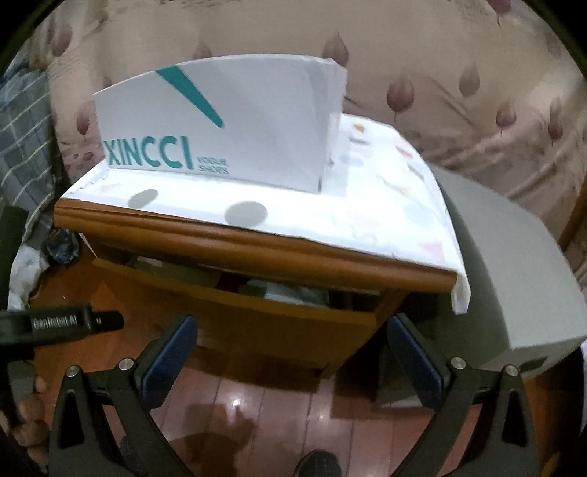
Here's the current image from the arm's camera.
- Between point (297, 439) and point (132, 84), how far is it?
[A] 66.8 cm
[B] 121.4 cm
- [A] 66.8 cm
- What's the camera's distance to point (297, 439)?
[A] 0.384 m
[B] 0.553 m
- [A] 0.384 m
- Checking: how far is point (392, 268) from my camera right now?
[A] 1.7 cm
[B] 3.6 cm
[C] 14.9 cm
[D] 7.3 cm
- [C] 14.9 cm
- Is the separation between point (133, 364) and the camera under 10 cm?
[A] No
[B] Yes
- [B] Yes
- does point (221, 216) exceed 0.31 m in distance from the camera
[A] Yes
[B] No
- [B] No
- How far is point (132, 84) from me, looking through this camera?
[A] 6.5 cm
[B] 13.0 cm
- [B] 13.0 cm
